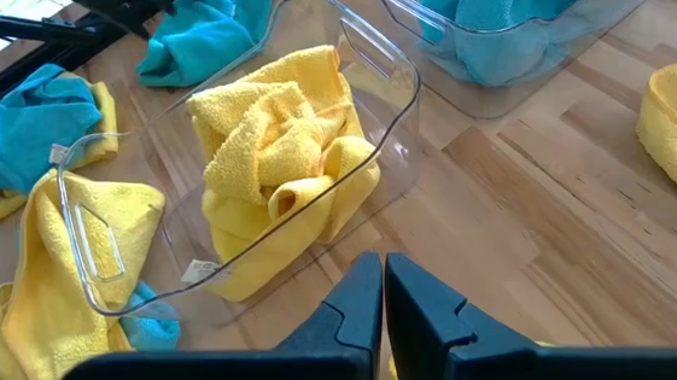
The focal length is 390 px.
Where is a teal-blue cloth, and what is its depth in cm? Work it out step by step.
Pixel: (214, 30)
Endpoints: (148, 42), (265, 31)
Size in the image = sqrt((265 - 148)**2 + (42 - 31)**2) = 118 px
Real size ~ 14.0 cm
Depth = focal length * real size / size in the image = 390 * 14.0 / 118 = 46.3 cm
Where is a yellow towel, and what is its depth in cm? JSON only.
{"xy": [275, 122], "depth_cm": 30.4}
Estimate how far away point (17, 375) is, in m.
0.29
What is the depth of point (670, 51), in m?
0.33
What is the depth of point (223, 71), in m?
0.47
